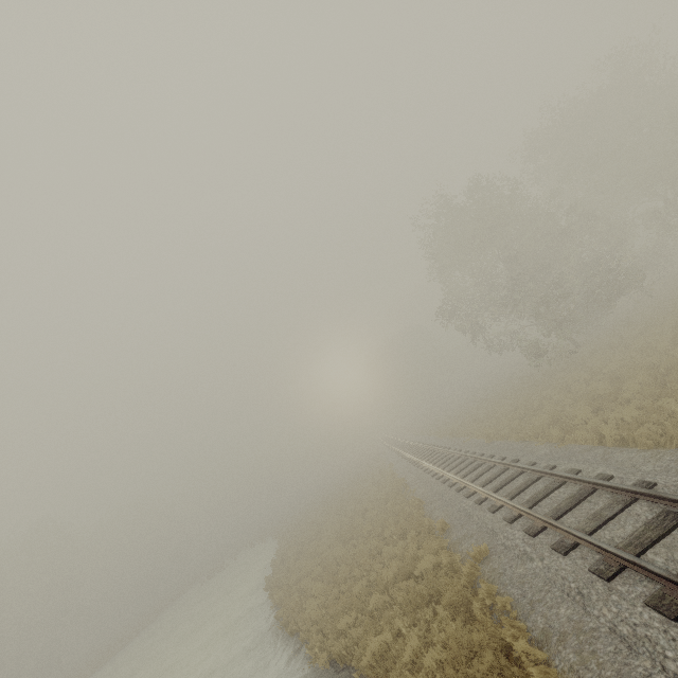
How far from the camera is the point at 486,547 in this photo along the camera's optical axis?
8.84 meters

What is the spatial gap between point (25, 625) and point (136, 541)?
2284 centimetres

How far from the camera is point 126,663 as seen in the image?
28734 mm

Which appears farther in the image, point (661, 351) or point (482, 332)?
point (482, 332)

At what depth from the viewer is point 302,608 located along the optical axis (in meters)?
13.8

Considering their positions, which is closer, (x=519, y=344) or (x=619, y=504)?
(x=619, y=504)

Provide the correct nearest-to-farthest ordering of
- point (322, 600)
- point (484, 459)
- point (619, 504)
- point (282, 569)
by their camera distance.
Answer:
point (619, 504) < point (322, 600) < point (484, 459) < point (282, 569)

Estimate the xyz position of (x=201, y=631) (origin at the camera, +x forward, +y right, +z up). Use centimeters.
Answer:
(2347, -950, -2028)

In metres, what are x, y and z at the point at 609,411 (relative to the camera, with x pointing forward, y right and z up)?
(13.25, 10.58, -2.84)

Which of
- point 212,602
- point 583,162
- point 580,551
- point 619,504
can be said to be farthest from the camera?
point 212,602

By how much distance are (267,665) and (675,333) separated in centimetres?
2293

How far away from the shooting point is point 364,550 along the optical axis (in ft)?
51.1

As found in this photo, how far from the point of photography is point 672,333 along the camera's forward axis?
674 inches

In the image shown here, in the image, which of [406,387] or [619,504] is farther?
[406,387]

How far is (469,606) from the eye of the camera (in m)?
7.84
